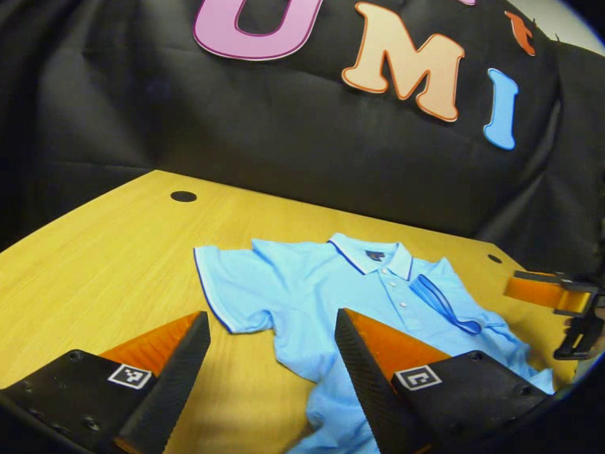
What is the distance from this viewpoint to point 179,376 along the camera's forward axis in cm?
8.2

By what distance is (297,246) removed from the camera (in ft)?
1.348

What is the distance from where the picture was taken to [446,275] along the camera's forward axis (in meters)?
0.385

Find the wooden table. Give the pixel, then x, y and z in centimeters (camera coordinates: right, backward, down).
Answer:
[86,275], at (-23.0, -20.0, 6.6)

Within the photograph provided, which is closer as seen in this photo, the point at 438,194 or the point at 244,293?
the point at 244,293

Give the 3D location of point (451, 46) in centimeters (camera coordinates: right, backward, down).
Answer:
(42.4, -42.5, -52.8)

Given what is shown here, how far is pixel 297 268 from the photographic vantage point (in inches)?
13.78

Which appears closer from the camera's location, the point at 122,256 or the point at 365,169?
the point at 122,256

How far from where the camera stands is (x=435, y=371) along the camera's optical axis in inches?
2.79

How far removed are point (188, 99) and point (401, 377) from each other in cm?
63.2

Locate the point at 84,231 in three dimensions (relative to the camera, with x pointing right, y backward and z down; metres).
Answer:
(-0.299, -0.260, 0.014)

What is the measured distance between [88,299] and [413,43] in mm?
811

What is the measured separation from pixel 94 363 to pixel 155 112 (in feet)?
2.032

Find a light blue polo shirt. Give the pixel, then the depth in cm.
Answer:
(318, 291), 31.4 cm

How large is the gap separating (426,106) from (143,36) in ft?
2.409

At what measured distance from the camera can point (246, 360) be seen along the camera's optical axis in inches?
7.44

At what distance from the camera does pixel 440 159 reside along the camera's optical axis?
22.73 inches

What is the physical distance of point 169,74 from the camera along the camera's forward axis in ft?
1.424

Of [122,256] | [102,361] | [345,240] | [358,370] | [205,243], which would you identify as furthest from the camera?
[345,240]
